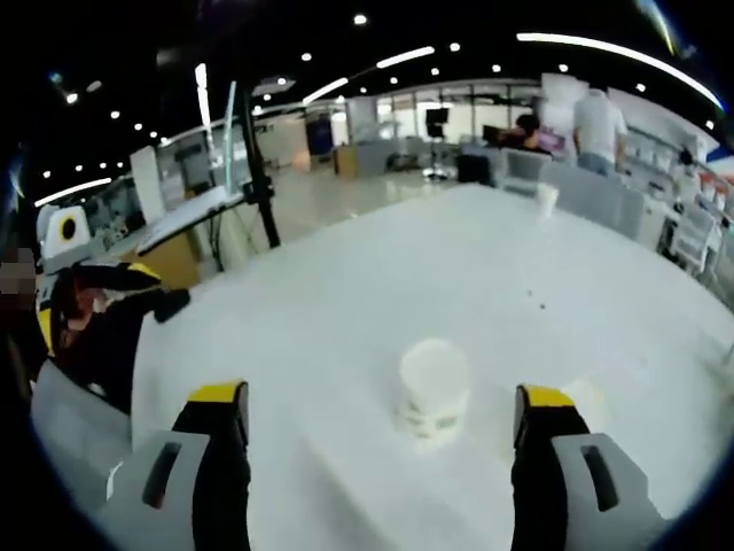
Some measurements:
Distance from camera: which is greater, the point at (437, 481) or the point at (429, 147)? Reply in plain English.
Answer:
It's the point at (429, 147).
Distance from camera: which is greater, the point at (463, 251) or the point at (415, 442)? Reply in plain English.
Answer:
It's the point at (463, 251).
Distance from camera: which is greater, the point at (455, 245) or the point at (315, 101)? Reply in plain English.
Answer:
It's the point at (315, 101).
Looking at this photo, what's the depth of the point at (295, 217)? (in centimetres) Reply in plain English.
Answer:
Close to 346.7 cm.
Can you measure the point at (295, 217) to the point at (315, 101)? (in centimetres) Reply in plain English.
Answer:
Looks like 353.7 cm.
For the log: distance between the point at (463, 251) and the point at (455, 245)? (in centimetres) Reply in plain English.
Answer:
3.0 cm
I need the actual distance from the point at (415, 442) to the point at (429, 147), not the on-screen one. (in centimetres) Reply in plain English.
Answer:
roughly 530.6 cm
